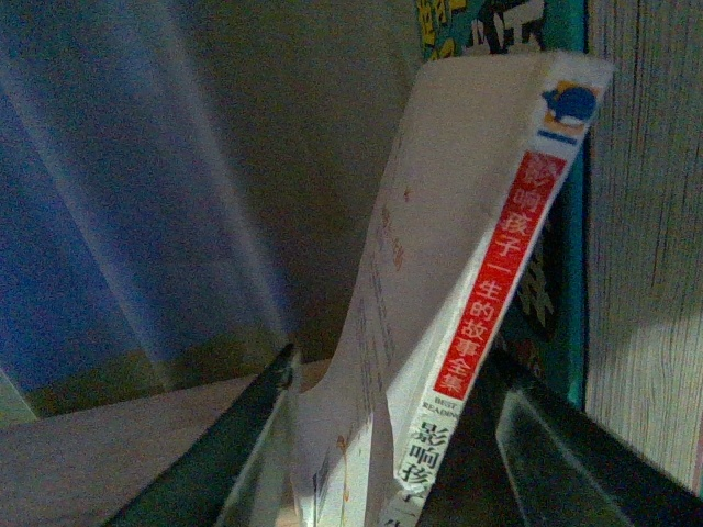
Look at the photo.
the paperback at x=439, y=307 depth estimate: 7.9 cm
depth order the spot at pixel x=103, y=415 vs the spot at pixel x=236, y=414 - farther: The spot at pixel x=103, y=415
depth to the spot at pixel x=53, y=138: 36.6 cm
